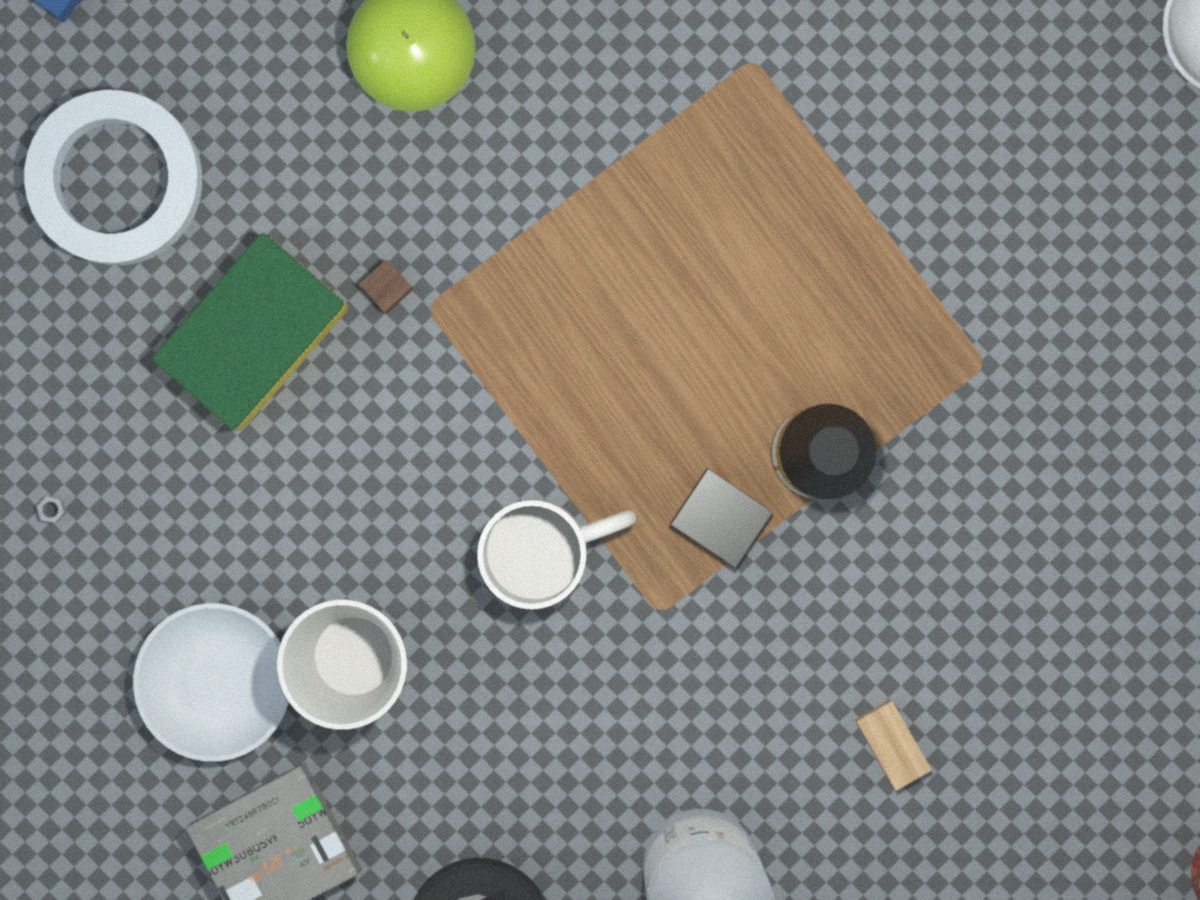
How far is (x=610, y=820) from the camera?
180.3 cm

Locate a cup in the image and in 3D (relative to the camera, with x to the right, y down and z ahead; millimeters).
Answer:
(342, 664), at (-171, 142, 1800)

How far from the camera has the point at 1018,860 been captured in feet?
5.914

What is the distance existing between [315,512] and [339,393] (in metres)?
0.081

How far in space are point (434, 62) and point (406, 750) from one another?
45.3 centimetres

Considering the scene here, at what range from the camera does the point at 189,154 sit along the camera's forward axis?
1783 millimetres

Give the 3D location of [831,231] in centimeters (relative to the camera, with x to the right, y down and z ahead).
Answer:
(15.4, -14.5, 180.5)

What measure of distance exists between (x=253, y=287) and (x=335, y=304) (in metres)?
0.054

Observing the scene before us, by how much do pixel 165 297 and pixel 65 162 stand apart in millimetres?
112

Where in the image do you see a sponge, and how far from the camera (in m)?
(250,332), 1.767 m

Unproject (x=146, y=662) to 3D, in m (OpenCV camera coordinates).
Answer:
(-0.298, 0.140, 1.786)

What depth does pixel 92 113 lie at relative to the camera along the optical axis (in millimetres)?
1783

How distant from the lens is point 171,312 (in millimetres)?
1806

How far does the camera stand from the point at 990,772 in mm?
1803

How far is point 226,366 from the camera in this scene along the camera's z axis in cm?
176.6

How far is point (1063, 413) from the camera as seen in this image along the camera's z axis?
5.922 ft
